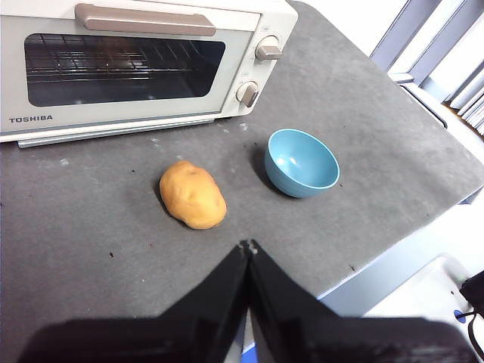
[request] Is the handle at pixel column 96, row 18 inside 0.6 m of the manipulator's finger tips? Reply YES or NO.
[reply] YES
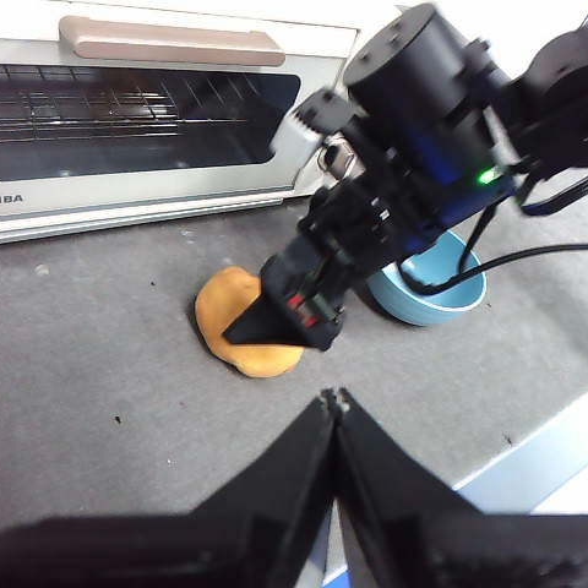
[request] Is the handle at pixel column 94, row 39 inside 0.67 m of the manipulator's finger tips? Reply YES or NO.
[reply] YES
